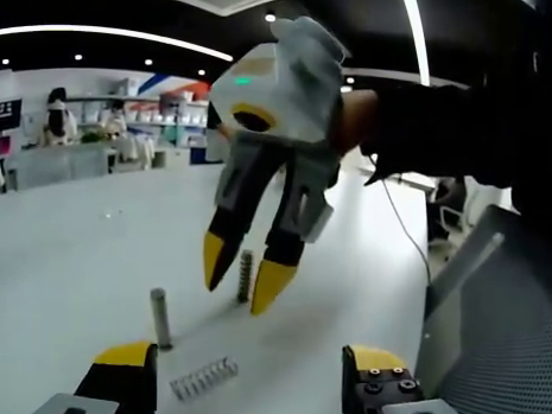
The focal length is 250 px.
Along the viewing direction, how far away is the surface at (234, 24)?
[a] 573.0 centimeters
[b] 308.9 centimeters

b

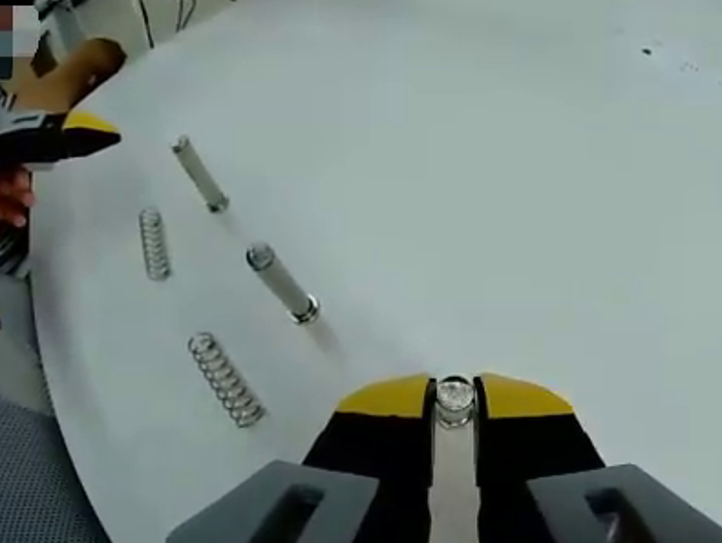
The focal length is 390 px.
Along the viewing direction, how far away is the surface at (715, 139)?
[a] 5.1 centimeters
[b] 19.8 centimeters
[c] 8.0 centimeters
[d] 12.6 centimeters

b

